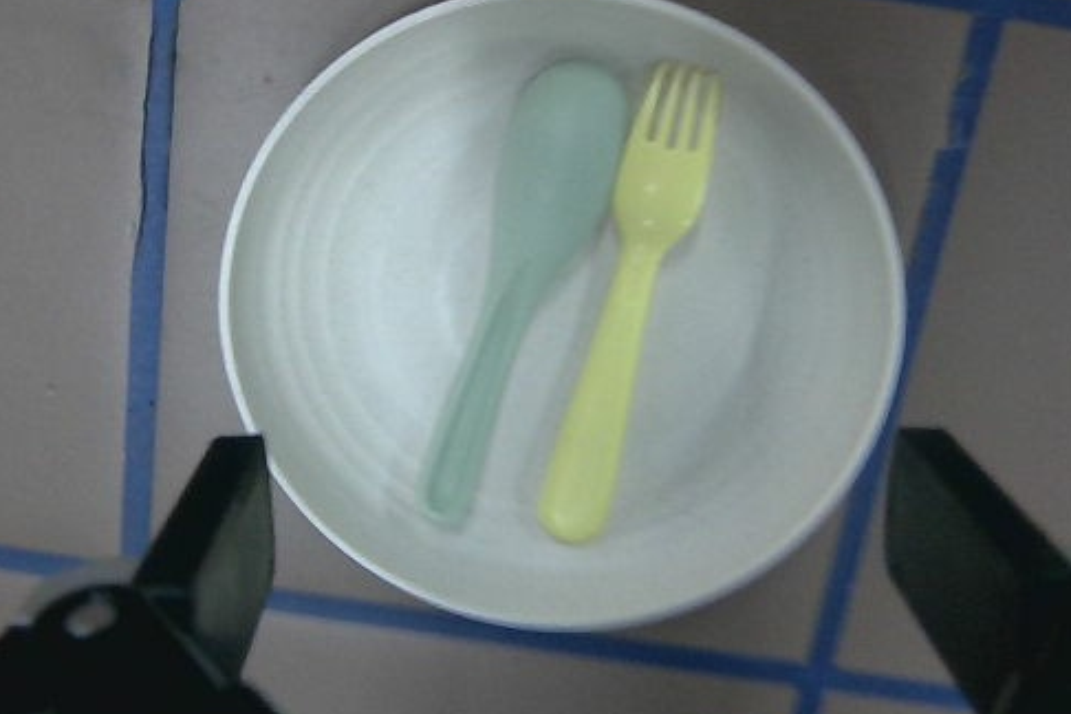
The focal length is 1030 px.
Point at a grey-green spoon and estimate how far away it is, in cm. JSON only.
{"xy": [560, 153], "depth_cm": 31.4}
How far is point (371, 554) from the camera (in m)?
0.330
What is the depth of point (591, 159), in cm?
31.4
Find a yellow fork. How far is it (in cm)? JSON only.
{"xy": [664, 175], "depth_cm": 30.3}
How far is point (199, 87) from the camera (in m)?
0.313
